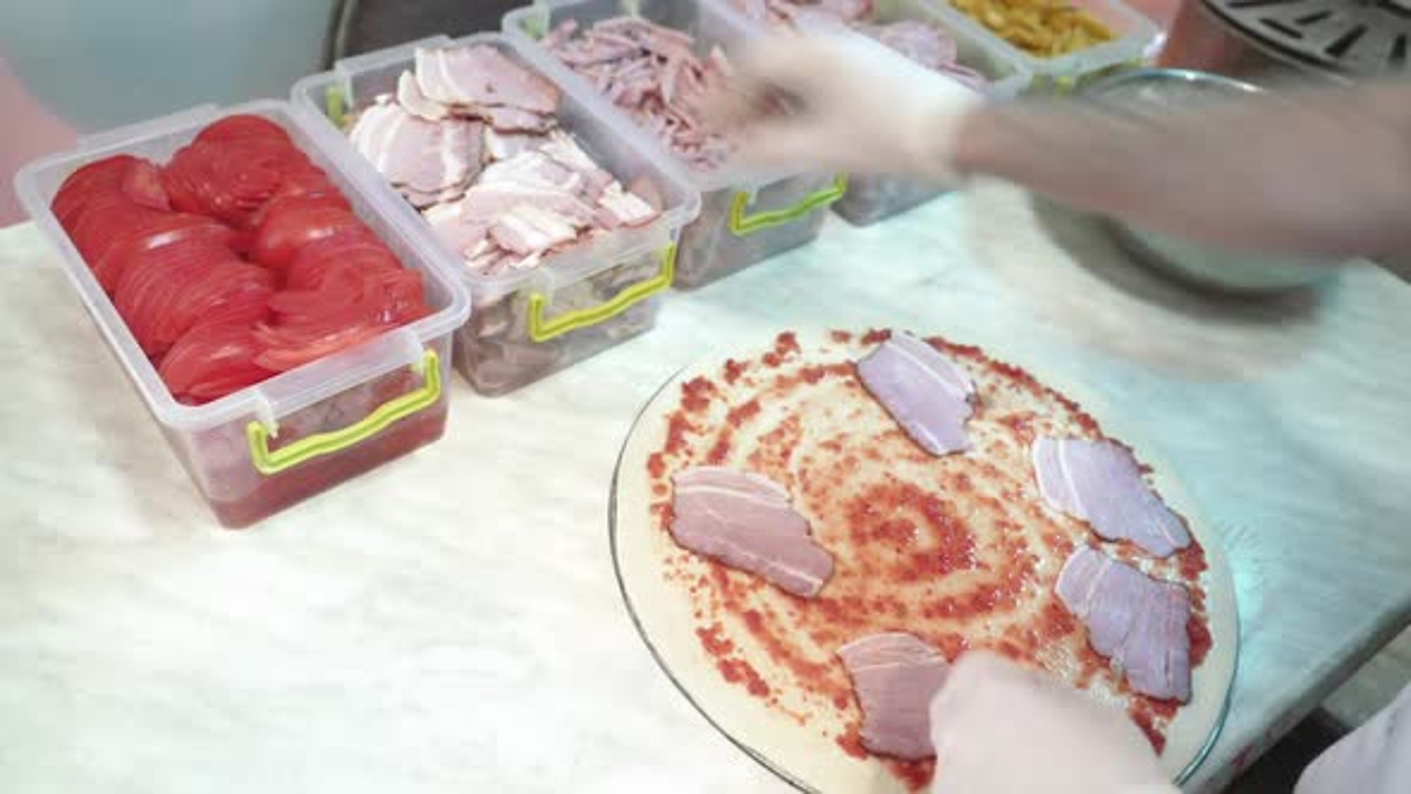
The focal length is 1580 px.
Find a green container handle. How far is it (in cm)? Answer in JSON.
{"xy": [350, 431], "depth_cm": 93.5}
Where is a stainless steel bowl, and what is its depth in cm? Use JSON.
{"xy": [1180, 247], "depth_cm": 121.6}
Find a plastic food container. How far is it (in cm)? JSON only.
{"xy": [307, 398], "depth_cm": 89.9}
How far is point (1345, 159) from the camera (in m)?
0.727
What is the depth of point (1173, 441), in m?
1.123
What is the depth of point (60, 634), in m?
0.883
